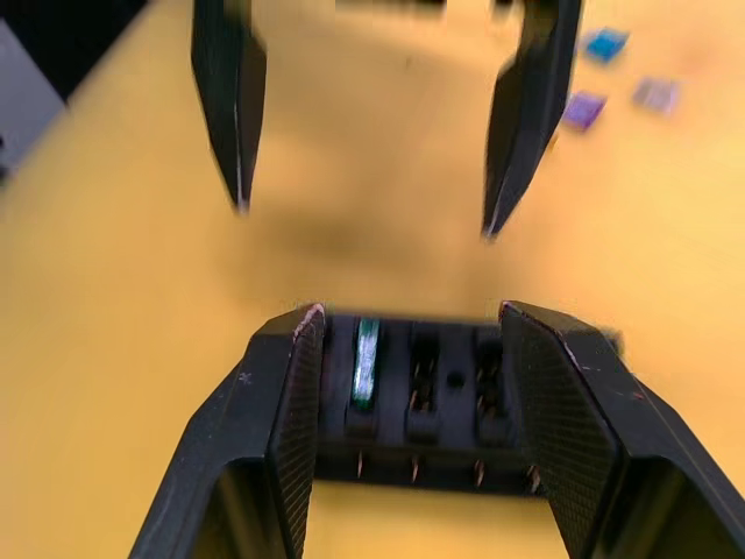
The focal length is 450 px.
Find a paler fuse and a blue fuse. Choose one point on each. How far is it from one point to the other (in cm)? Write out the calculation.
Paler fuse: pixel (658, 94), depth ≈ 21.0 cm
Blue fuse: pixel (604, 44), depth ≈ 21.6 cm
Difference across the image ≈ 3.5 cm
Depth difference = 21.6 - 21.0 = 0.6 cm
Straight-line distance = √(difference across the image² + depth difference²) = √(3.5² + 0.6²) = 3.6 cm
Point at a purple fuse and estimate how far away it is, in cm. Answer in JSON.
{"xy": [581, 111], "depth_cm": 19.4}
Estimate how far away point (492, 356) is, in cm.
12.6
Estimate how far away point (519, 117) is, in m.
0.119
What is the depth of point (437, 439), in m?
0.114
